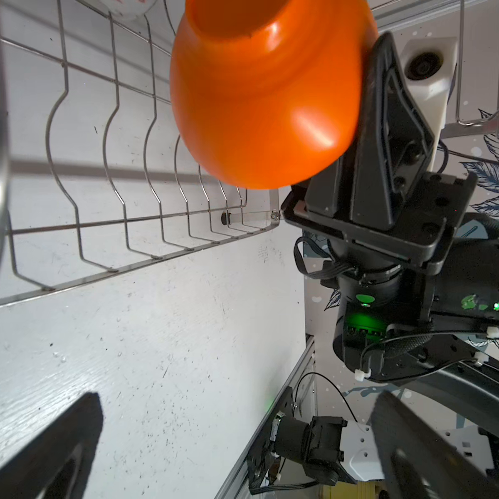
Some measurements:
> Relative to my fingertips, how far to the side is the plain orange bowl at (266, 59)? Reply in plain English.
My estimate is 1.3 centimeters to the right.
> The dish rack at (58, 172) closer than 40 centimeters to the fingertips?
Yes
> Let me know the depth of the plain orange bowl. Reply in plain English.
I'd estimate 10.5 centimeters.
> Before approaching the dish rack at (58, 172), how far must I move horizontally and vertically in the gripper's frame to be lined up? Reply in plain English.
It's 12.5 centimeters to the left and 4.0 centimeters up.
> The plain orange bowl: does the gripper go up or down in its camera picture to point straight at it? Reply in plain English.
Up.
